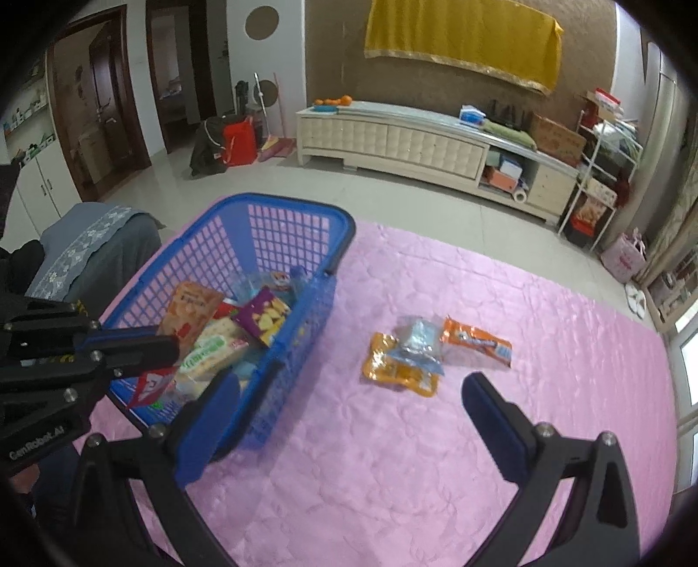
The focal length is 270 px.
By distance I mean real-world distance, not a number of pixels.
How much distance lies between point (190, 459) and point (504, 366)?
1.063ft

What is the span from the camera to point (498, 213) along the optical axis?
125.4 centimetres

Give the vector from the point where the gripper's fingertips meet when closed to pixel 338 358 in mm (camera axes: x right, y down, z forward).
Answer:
(-14, 31, 159)

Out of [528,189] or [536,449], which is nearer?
[536,449]

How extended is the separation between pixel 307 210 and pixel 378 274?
0.14 m

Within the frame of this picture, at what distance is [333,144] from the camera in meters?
1.36

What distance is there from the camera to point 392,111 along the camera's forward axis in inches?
45.31

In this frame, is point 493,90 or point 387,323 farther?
point 493,90

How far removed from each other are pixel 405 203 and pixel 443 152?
37.3 centimetres

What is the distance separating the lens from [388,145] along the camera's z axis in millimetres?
1269

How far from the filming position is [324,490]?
19.8cm

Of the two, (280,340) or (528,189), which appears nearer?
(280,340)

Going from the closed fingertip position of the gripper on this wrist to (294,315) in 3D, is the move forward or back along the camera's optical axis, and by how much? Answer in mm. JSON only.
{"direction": "forward", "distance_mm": 49}

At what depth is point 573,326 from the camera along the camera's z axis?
12.17 inches

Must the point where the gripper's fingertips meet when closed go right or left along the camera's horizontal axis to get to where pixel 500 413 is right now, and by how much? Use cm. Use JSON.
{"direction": "right", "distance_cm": 5.0}

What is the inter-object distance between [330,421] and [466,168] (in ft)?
4.65

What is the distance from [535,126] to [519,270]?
1.27 m

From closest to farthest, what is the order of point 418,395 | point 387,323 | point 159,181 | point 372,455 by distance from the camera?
point 372,455
point 418,395
point 387,323
point 159,181

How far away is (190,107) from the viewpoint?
88.22 inches

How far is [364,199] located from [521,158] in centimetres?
92.8

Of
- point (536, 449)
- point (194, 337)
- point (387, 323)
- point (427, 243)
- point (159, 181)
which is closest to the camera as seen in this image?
point (536, 449)

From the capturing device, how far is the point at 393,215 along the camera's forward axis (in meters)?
1.18

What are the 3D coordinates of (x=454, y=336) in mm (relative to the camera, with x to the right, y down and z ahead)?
(115, 44, 278)

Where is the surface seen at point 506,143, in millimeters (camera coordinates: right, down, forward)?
(784, -772, 1007)

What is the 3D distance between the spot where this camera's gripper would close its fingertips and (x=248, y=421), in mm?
69

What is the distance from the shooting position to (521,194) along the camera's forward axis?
1.19 m

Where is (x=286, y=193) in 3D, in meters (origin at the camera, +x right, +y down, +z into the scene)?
(-0.337, -0.545, 1.303)
